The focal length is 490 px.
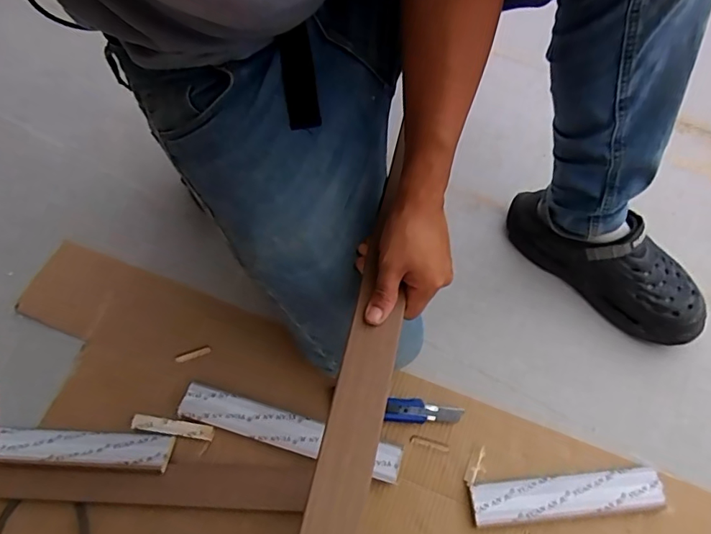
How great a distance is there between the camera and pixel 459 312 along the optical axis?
71.5cm

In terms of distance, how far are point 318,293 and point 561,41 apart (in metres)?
0.36

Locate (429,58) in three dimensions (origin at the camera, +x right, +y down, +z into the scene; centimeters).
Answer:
(6.5, -18.3, 42.7)

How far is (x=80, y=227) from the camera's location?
0.76 m

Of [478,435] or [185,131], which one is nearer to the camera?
[185,131]

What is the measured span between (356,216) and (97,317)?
0.43 meters

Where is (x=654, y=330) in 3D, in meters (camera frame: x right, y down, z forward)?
(0.404, 0.086, 0.658)

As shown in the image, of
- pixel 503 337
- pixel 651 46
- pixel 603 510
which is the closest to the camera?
pixel 651 46

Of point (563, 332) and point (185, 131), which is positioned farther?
point (563, 332)

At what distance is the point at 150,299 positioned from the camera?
722mm

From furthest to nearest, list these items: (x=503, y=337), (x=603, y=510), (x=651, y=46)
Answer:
(x=503, y=337) → (x=603, y=510) → (x=651, y=46)

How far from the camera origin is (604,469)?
0.61 metres

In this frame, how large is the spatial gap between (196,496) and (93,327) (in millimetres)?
286

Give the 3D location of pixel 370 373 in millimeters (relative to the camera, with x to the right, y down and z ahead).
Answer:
(14, 98, 449)

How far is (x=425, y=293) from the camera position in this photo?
0.48 m

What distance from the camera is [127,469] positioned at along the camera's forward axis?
1.944 feet

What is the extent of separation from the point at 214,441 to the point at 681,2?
26.86 inches

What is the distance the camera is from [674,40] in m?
0.46

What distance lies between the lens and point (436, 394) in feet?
2.15

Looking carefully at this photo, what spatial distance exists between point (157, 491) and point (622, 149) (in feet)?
2.21

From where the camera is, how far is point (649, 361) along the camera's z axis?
2.231ft

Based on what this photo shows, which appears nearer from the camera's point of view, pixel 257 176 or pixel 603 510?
pixel 257 176

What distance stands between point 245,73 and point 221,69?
0.02 meters
